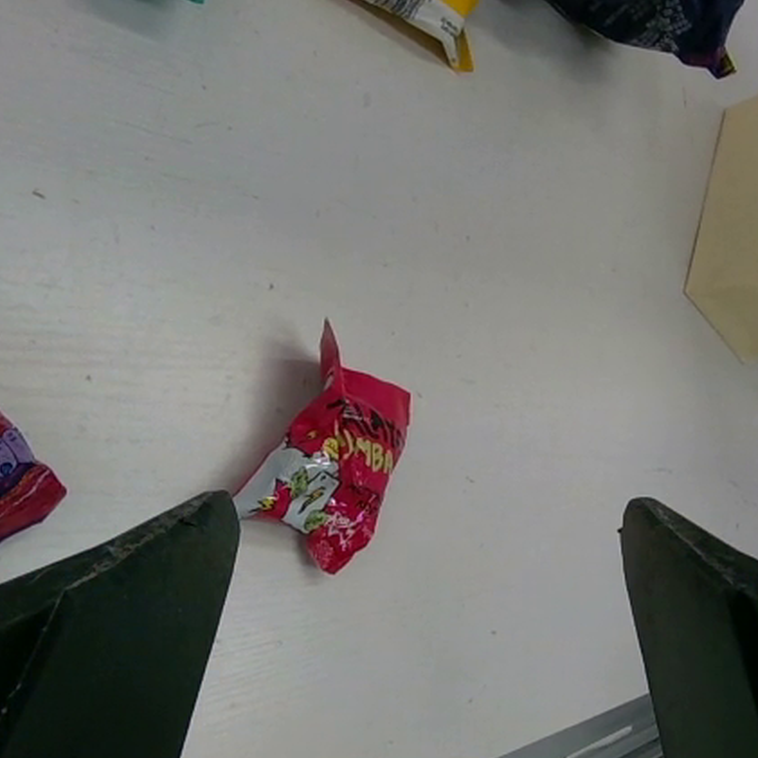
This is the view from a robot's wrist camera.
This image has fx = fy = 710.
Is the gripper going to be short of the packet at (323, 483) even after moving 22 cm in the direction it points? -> no
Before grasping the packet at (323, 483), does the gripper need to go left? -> yes
